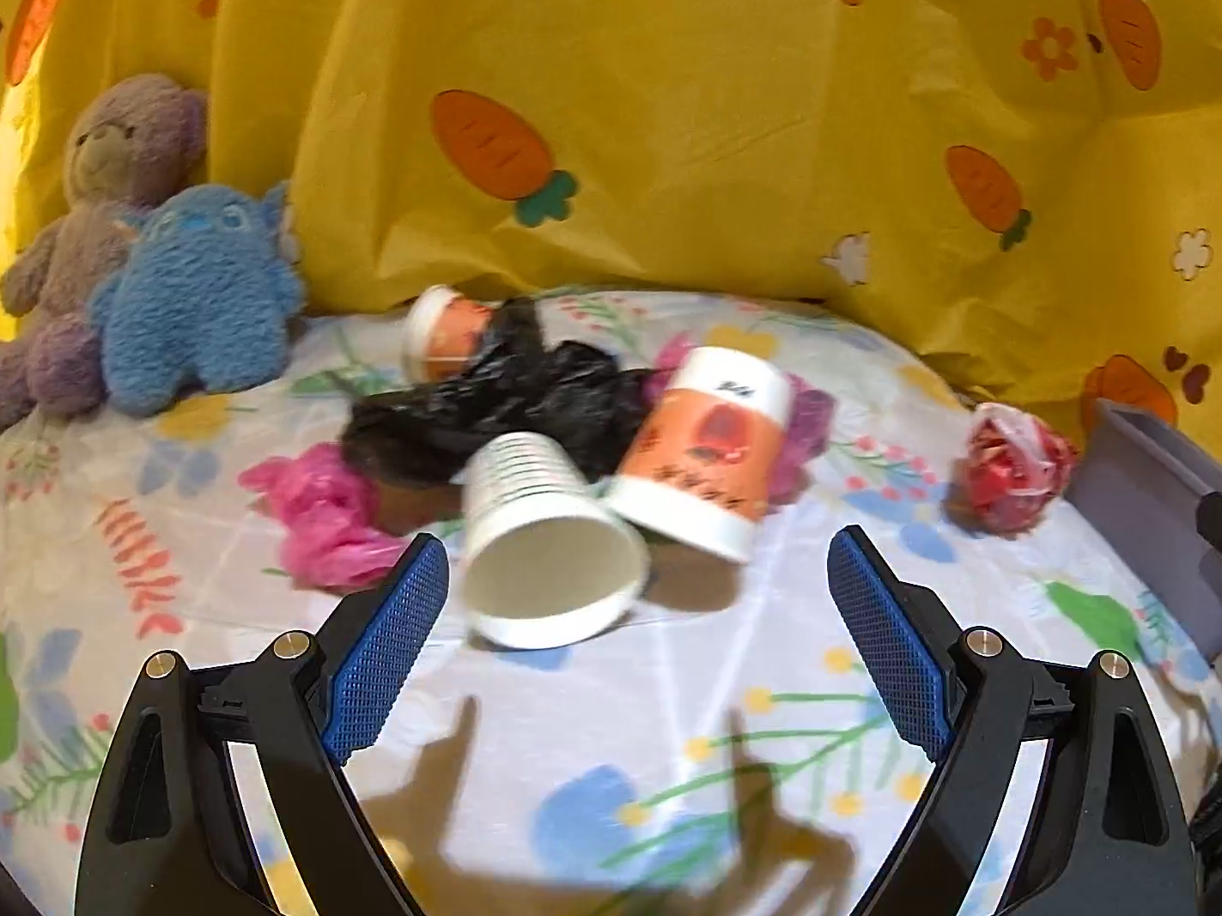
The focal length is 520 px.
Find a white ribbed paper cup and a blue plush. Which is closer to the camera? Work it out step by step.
White ribbed paper cup: pixel (545, 543), depth ≈ 17.7 cm
Blue plush: pixel (199, 298), depth ≈ 27.9 cm
Depths: 17.7 < 27.9
Closer to the camera: white ribbed paper cup
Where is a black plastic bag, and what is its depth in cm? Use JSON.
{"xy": [507, 402], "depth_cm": 27.6}
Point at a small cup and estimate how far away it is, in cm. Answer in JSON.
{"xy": [438, 328], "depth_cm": 31.3}
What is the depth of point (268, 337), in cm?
32.0
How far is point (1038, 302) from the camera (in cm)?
55.8
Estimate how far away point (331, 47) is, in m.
0.272
